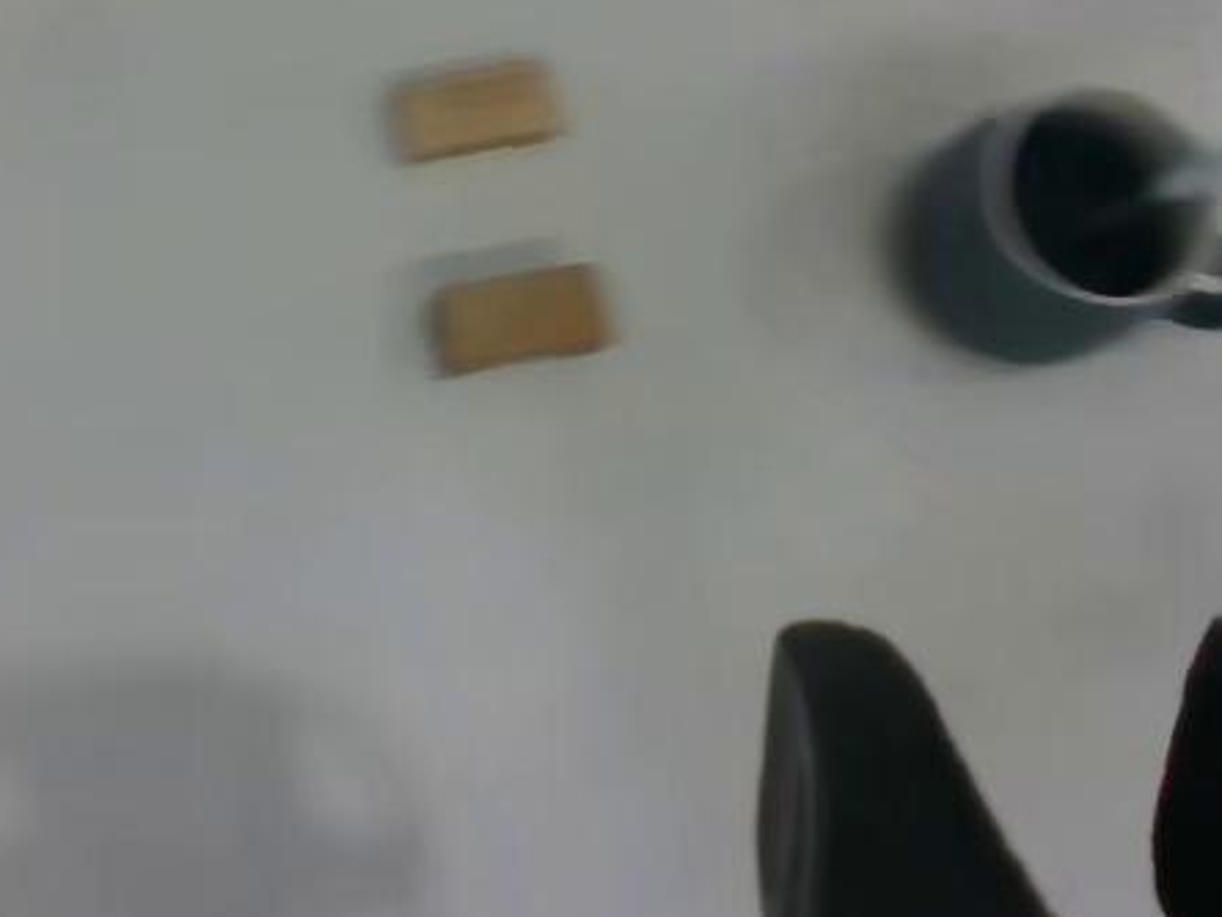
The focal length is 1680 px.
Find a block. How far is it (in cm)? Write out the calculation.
Pixel: (540, 312)
Endpoints: (435, 333), (601, 305)
Size in pixels = √((601 − 435)² + (333 − 305)²) = 168 px
Physical size ≈ 6.2 cm
Distance from the camera = focal length × physical size / size in pixels = 1680 × 6.2 / 168 = 62.0 cm
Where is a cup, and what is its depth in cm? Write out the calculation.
Pixel: (1036, 254)
Endpoints: (901, 257), (1209, 199)
Size in pixels = √((1209 − 901)² + (257 − 199)²) = 313 px
Physical size ≈ 11.2 cm
Distance from the camera = focal length × physical size / size in pixels = 1680 × 11.2 / 313 = 60.1 cm
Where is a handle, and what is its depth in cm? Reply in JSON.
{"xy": [1220, 298], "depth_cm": 63.1}
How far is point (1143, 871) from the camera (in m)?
0.126
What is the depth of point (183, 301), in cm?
63.7
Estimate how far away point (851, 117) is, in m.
0.671
